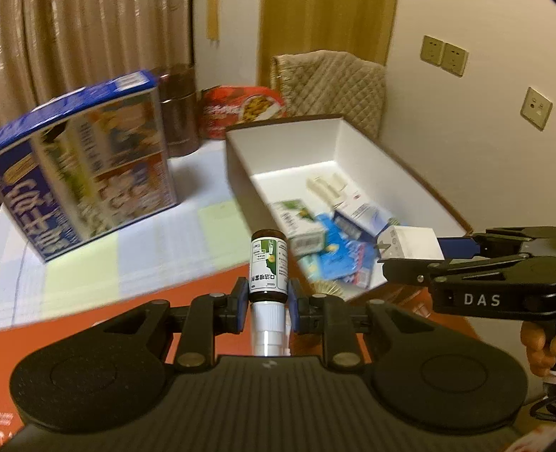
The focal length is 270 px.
Q1. distance camera the small brown spray bottle at (269, 265)
A1. 14.5 centimetres.

Q2. I'm checking: the spot at (148, 248) further than 80 centimetres from the camera?
A2. No.

Q3. So how far is the spot at (358, 40) from the small brown spray bottle at (269, 265)?
A3. 84.3 centimetres.

Q4. dist the spot at (83, 215) to the spot at (305, 42)?
A4. 67.9 centimetres.

Q5. What's the z-distance of the spot at (271, 185) from the camera?
A5. 49.6 centimetres.

Q6. Which is closer to the camera if you compare the spot at (288, 156) and the spot at (305, 42)?
A6. The spot at (288, 156).

Q7. Looking at this photo, what's the depth of the spot at (358, 40)?
A7. 66.5 centimetres.

